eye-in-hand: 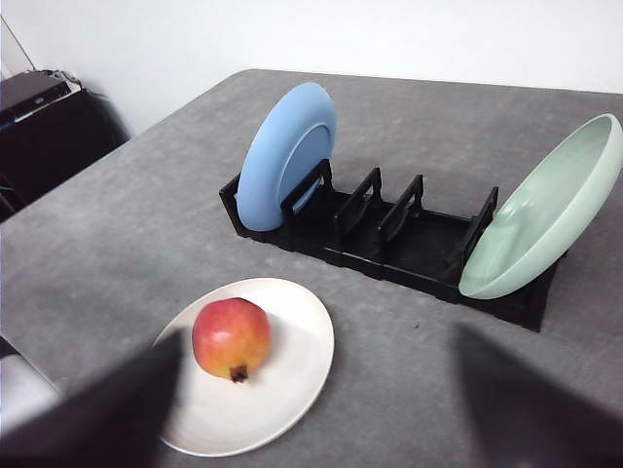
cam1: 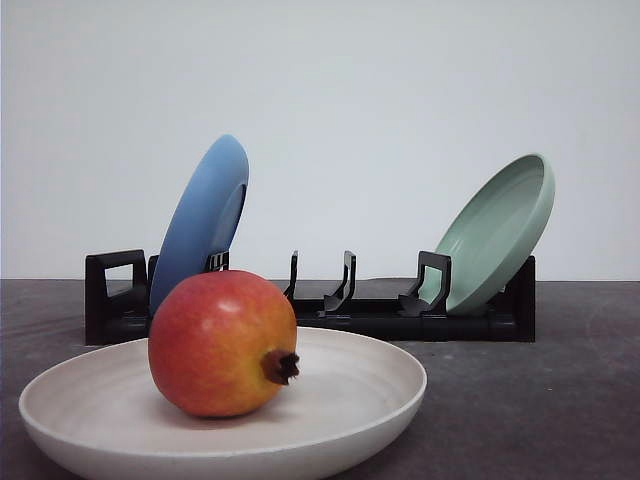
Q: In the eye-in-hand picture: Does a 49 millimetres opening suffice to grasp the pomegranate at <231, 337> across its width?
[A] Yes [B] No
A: [B]
